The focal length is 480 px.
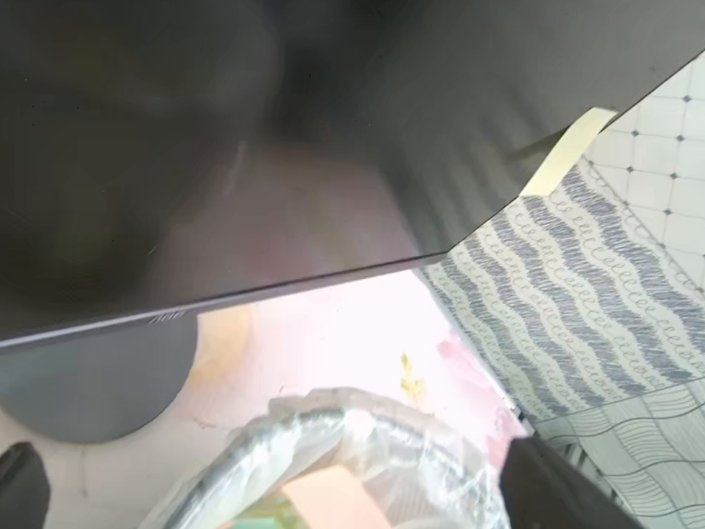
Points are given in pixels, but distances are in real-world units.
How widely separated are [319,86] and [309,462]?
6.65 inches

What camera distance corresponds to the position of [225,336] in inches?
20.59

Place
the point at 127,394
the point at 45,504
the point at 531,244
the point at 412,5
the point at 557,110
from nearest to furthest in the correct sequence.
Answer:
1. the point at 45,504
2. the point at 412,5
3. the point at 557,110
4. the point at 127,394
5. the point at 531,244

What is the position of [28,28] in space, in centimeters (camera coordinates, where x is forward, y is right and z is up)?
(10.1, -7.9, 5.3)

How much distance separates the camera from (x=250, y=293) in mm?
340

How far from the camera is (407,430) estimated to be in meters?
0.26

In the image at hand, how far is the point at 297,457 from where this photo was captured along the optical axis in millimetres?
237

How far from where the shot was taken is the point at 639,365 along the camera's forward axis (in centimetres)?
70.4

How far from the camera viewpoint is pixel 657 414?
0.72 metres

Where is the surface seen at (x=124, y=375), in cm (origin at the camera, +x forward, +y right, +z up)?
(43.5, -21.0, -9.5)

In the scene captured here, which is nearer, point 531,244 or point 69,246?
point 69,246

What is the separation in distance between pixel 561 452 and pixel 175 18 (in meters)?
0.84

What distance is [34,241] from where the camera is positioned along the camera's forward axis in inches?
6.83

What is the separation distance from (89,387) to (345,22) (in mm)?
389

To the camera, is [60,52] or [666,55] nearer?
[60,52]

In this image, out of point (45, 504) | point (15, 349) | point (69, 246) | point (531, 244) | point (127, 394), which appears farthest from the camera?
point (531, 244)

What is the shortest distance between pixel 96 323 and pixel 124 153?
0.14 metres

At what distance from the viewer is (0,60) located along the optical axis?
0.342 feet

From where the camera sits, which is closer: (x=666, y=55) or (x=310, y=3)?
(x=310, y=3)

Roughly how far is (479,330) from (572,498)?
756mm

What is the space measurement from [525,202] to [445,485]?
1.650 feet

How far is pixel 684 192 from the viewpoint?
59.3 cm

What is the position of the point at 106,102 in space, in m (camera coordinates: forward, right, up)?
(0.133, -0.074, 0.046)
